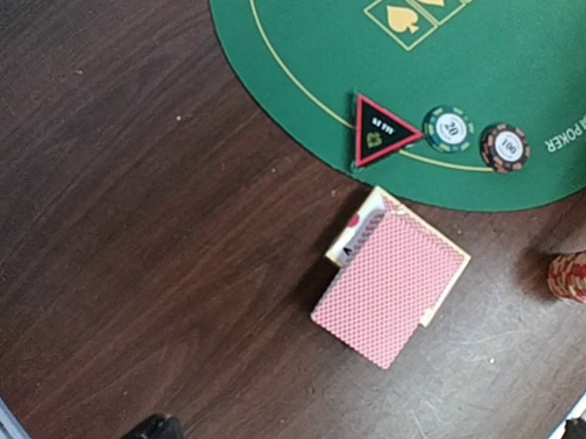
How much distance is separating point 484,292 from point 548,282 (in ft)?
0.201

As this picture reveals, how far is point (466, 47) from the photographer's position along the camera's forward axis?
0.377m

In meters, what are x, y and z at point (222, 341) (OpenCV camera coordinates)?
(-0.054, 0.091, 0.334)

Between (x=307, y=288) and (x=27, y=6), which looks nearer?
(x=307, y=288)

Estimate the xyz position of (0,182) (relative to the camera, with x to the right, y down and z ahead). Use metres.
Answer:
(-0.261, -0.031, 0.352)

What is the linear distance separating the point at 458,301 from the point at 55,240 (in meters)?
0.329

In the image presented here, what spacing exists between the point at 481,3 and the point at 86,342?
1.528ft

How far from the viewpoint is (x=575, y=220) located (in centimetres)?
35.3

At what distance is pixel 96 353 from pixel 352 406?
20.3cm

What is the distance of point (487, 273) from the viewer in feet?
1.131

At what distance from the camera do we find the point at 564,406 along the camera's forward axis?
32.5 centimetres

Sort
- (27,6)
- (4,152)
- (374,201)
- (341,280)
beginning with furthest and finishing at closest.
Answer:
(27,6), (4,152), (374,201), (341,280)

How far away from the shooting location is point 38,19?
0.380m

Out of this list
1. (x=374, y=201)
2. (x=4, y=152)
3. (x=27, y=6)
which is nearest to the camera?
(x=374, y=201)

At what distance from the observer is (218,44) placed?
1.229 ft

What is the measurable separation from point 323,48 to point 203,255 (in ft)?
0.649

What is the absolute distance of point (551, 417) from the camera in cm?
32.3

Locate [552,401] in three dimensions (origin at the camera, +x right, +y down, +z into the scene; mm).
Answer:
(216, 159, 325)

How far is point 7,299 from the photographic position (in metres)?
0.336

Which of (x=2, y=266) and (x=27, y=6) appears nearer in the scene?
(x=2, y=266)

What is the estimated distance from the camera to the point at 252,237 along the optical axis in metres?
0.347

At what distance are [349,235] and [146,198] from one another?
0.528 feet

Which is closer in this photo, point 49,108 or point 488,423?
point 488,423
